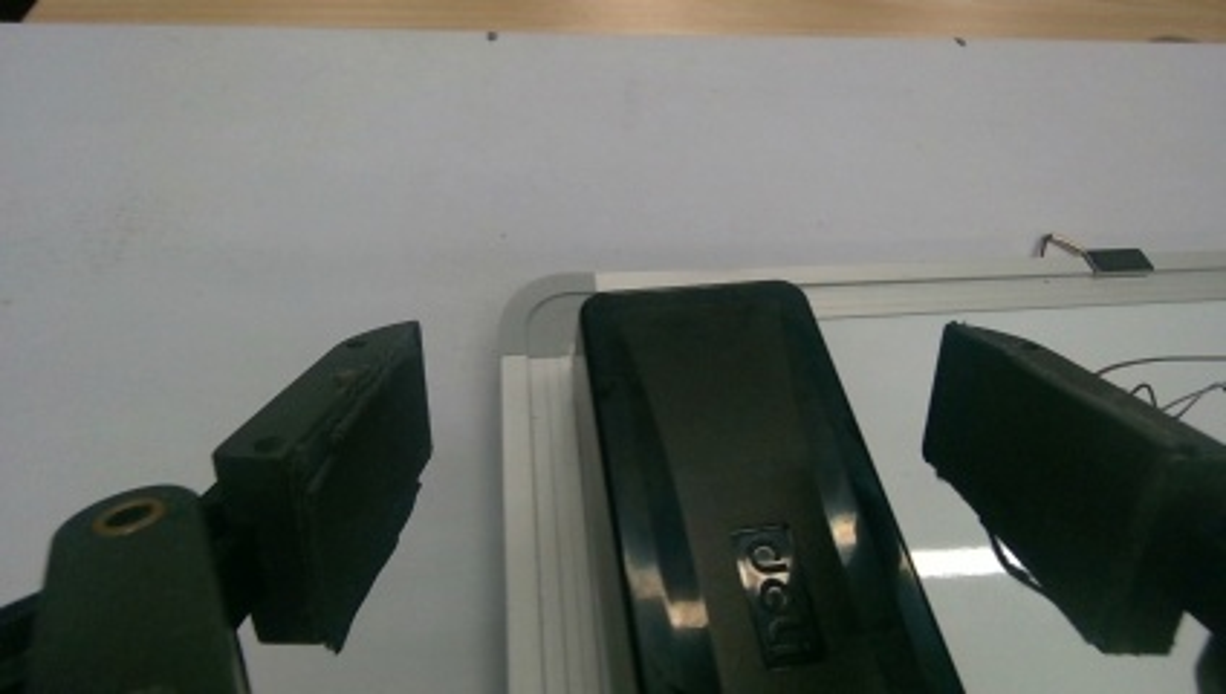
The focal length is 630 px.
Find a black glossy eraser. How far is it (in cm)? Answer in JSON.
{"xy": [753, 490], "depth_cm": 10.9}
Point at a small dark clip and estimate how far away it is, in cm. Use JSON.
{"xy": [1114, 261], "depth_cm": 18.0}
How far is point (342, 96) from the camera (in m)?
0.220
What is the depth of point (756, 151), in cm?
22.0
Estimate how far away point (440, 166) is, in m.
0.204
